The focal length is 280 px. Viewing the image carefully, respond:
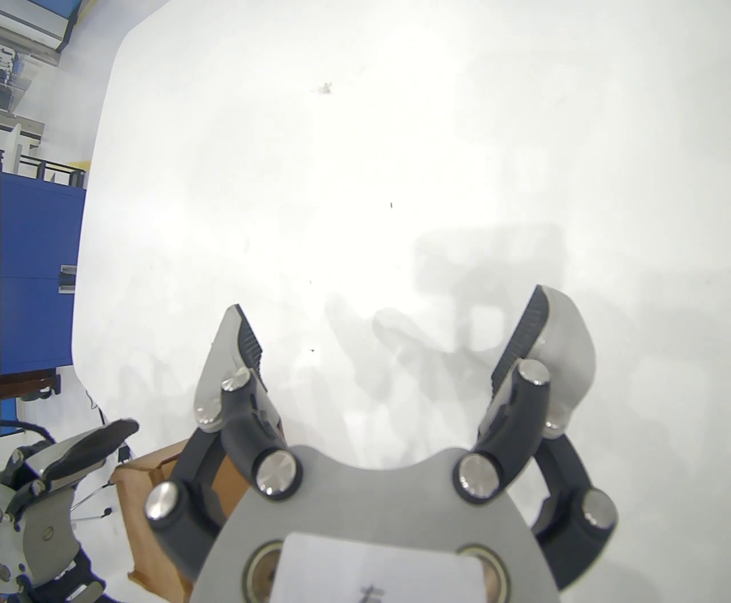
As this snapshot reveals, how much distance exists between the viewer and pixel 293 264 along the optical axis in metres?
0.201

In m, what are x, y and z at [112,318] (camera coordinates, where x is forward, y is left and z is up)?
(0.354, 0.356, -0.044)

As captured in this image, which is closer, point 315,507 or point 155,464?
point 315,507

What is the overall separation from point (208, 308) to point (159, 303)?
0.310 feet

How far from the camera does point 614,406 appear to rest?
0.372 feet

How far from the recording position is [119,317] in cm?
34.3

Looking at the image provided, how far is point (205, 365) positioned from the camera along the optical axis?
8.7 cm

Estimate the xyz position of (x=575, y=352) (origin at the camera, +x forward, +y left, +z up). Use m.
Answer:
(0.073, -0.055, -0.018)

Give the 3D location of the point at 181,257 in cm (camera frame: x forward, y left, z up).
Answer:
(27.3, 19.4, 3.1)

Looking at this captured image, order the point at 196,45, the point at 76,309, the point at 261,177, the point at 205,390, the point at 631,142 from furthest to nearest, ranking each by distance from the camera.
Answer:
the point at 76,309, the point at 196,45, the point at 261,177, the point at 631,142, the point at 205,390

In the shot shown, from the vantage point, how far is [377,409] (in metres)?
0.165

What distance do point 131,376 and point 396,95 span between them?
1.365 ft

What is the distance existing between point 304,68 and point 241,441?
250 mm

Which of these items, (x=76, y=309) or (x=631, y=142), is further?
(x=76, y=309)

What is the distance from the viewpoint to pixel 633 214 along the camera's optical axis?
0.371ft

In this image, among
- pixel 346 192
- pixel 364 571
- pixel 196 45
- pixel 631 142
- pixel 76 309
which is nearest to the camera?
pixel 364 571

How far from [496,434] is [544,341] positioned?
0.031 m

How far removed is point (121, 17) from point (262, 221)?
421.7cm

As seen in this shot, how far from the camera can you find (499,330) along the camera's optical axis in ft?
0.445

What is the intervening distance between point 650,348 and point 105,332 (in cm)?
56.1

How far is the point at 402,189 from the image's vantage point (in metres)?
0.163

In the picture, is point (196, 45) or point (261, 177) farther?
point (196, 45)

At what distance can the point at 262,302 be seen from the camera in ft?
0.704
